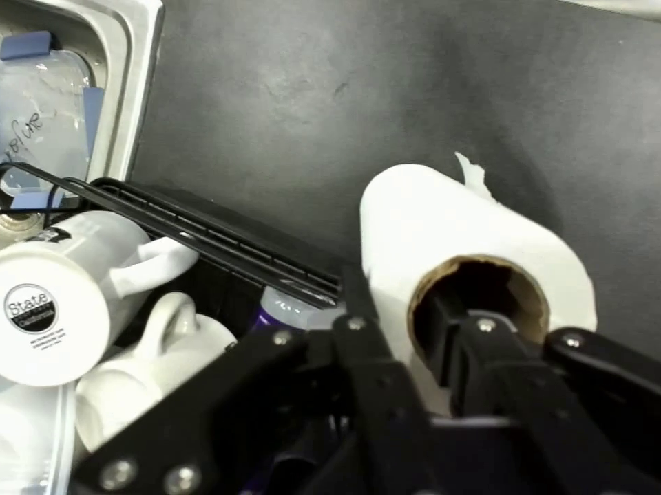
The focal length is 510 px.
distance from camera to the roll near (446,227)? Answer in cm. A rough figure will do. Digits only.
16
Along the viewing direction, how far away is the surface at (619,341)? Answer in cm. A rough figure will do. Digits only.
34
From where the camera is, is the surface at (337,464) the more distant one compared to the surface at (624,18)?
No.
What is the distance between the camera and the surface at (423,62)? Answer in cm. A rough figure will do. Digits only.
35
